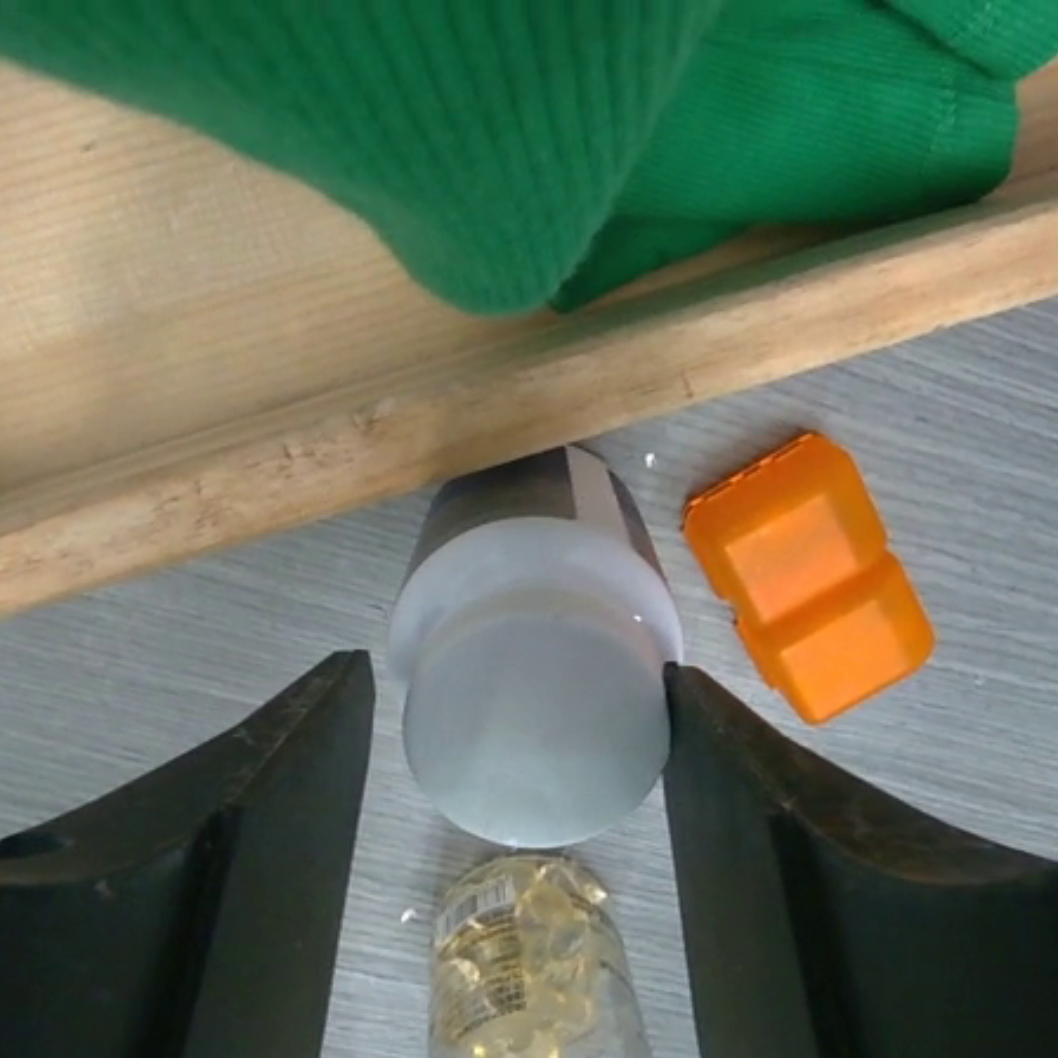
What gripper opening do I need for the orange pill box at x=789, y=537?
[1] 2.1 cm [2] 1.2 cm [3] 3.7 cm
[3] 3.7 cm

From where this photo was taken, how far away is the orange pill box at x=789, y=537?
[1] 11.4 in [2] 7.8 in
[2] 7.8 in

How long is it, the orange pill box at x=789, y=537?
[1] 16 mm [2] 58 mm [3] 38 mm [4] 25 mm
[2] 58 mm

